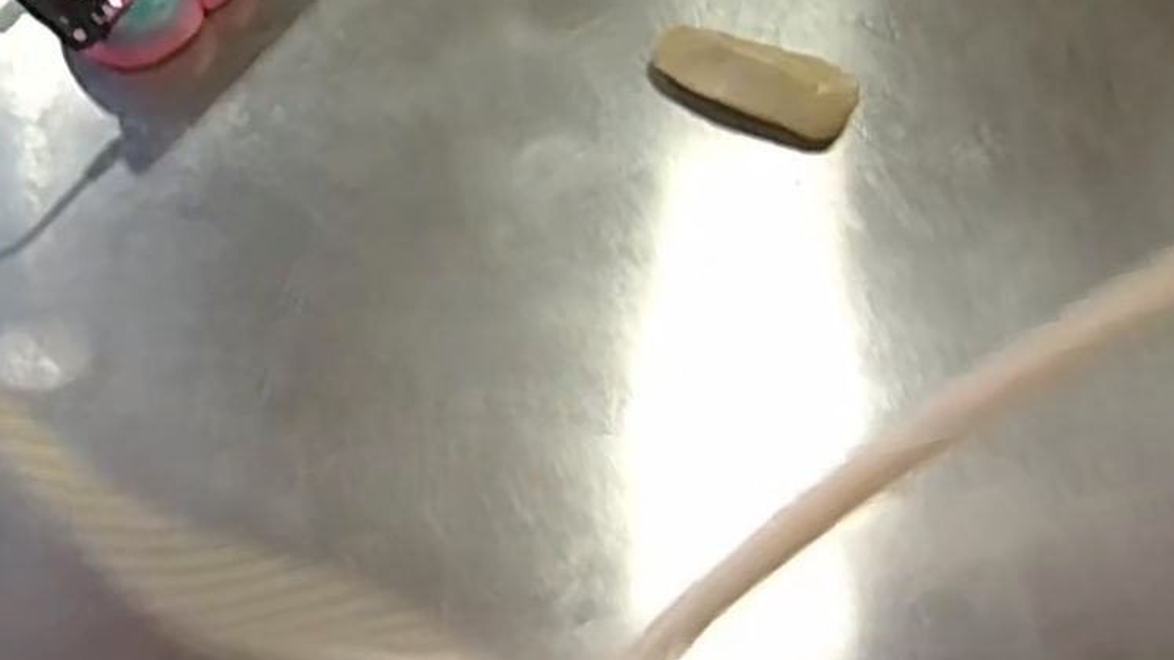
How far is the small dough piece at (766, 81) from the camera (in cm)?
55.2
